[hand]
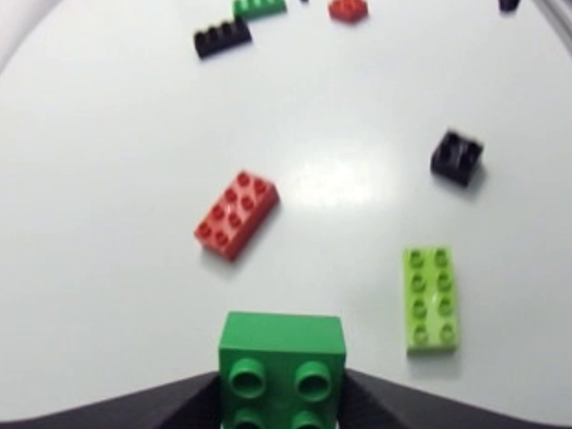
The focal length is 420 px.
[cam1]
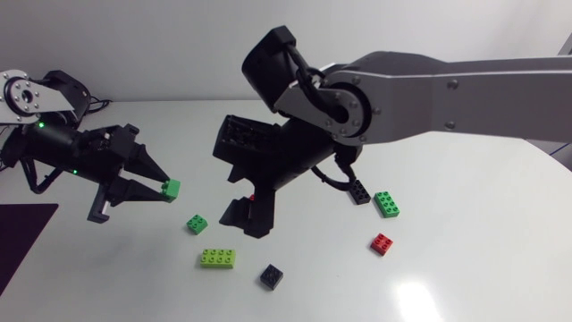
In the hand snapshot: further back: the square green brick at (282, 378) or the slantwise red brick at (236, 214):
the slantwise red brick
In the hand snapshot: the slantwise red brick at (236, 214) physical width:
3.9 cm
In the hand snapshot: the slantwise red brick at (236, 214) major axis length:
6.6 cm
